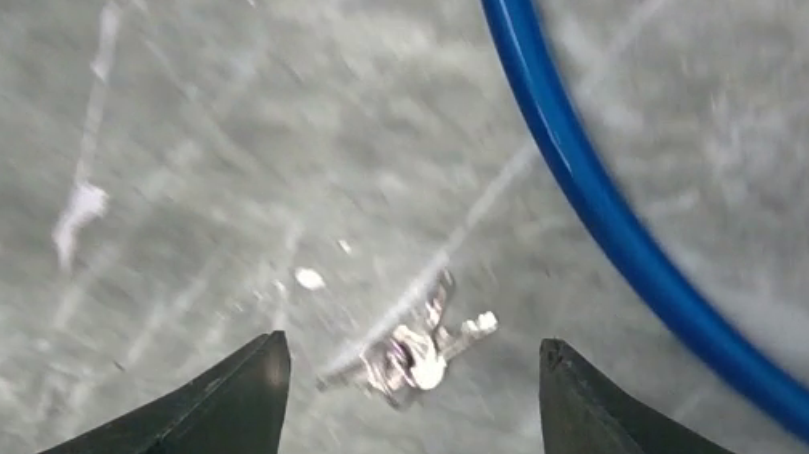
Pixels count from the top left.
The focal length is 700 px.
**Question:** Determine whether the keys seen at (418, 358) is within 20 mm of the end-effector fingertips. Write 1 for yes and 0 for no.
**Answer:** 0

